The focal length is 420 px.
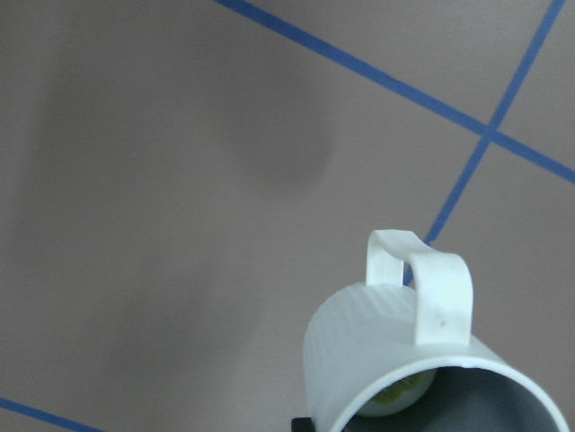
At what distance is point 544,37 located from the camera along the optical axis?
0.334m

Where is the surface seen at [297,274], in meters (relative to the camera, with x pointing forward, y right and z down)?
(0.368, 0.009, 0.049)

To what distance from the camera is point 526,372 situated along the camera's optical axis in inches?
16.21

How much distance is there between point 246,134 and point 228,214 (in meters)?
0.068

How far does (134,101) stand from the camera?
0.323 metres

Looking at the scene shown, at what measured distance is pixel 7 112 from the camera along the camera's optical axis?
31.8cm

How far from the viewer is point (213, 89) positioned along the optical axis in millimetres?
325

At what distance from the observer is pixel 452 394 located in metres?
0.192

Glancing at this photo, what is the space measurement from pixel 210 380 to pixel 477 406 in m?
0.268

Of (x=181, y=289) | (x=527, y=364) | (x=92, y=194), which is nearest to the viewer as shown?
(x=92, y=194)

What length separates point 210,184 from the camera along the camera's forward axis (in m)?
0.343

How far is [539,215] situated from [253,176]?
255mm

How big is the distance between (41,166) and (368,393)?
0.313m

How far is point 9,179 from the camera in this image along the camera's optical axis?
330 millimetres

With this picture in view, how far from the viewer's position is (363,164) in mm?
348

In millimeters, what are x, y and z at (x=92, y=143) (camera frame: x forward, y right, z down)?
(328, -154, -59)

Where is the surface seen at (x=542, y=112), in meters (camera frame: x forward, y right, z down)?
(0.348, 0.213, -0.089)

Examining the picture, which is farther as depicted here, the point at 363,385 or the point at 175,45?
the point at 175,45

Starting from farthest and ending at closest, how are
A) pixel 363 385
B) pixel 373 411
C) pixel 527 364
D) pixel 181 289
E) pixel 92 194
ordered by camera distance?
1. pixel 527 364
2. pixel 181 289
3. pixel 92 194
4. pixel 373 411
5. pixel 363 385

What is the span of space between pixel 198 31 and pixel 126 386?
313 millimetres

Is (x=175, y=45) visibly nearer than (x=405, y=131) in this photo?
Yes

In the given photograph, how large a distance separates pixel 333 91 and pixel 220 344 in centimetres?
24.0

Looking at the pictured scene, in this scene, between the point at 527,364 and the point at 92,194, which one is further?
the point at 527,364
